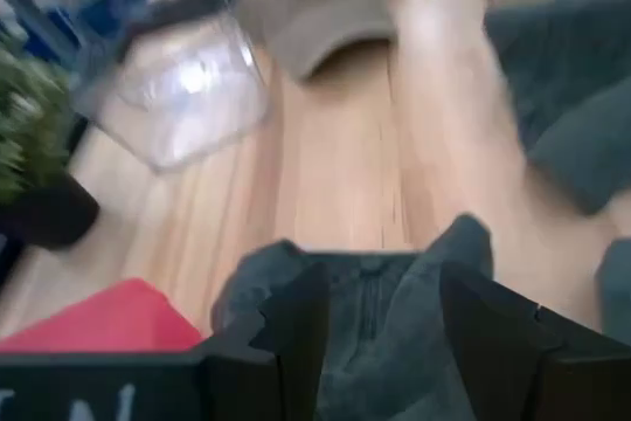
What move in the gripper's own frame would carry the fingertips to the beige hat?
left 6.6 cm, then up 10.8 cm, then forward 37.7 cm
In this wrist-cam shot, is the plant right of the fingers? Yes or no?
no
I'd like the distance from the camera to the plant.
27.2 cm
